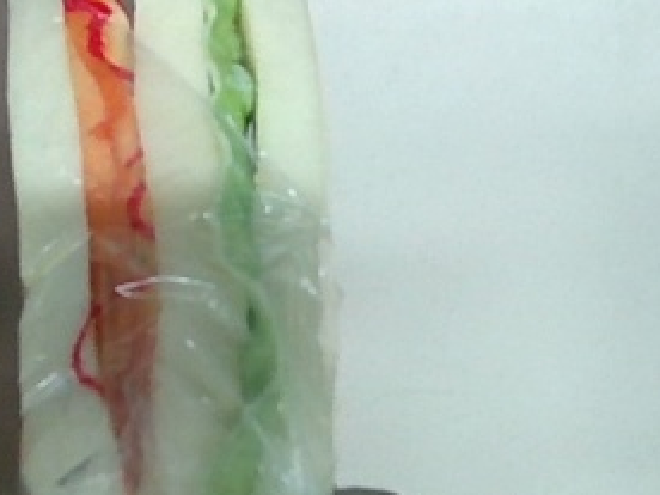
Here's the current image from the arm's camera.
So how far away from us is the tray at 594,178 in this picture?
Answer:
38.4 cm
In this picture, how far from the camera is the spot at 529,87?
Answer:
37.6 cm
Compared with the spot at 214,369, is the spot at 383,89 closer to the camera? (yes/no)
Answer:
no
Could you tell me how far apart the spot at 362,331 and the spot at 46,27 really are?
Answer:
26.2 cm
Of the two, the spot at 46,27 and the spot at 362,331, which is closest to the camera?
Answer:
the spot at 46,27
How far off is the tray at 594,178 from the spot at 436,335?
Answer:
9.3 cm
